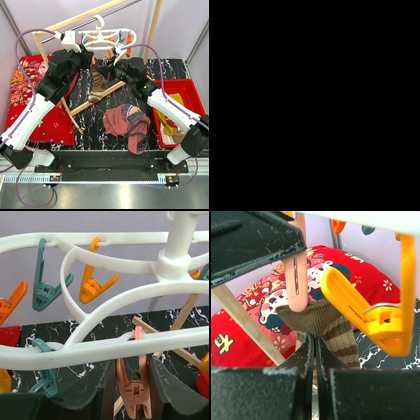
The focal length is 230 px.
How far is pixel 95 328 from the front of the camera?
72.0cm

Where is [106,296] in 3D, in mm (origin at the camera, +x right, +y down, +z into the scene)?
(7, -57, 695)

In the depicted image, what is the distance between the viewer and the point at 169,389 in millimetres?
82

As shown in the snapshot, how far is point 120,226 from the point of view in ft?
1.746

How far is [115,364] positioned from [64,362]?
0.091 ft

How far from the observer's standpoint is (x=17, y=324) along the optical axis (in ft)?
2.258

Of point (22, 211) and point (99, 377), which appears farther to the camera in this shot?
point (22, 211)

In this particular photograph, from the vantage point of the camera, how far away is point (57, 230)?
50.6 centimetres

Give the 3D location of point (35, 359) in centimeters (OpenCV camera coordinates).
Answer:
(-3.5, 2.3, 12.4)

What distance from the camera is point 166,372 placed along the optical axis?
0.103m

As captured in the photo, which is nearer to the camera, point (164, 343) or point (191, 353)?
point (164, 343)

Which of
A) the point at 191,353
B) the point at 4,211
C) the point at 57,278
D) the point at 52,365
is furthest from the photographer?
the point at 191,353

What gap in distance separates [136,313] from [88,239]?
0.602m

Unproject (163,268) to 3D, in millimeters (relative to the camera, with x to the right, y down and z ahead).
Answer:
(41, -33, 158)

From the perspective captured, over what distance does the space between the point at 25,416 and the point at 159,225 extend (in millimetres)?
587

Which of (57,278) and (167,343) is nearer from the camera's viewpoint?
(167,343)

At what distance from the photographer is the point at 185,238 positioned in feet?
0.473

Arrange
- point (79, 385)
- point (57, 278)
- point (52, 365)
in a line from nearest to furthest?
point (79, 385)
point (52, 365)
point (57, 278)

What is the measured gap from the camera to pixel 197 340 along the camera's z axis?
0.425 ft

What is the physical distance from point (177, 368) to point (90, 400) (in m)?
0.643

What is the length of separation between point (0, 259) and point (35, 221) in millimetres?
118

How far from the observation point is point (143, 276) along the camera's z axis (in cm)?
67.3

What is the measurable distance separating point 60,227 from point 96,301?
252 mm
